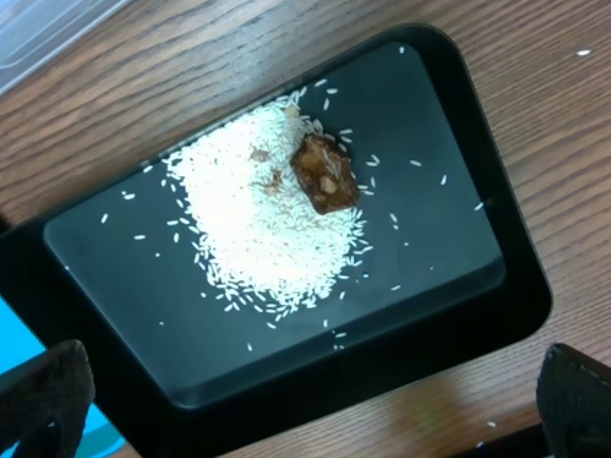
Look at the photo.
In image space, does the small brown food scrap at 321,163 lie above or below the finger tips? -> Above
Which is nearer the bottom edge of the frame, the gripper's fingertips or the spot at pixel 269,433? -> The spot at pixel 269,433
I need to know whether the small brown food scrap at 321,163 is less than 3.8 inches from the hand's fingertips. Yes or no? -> No
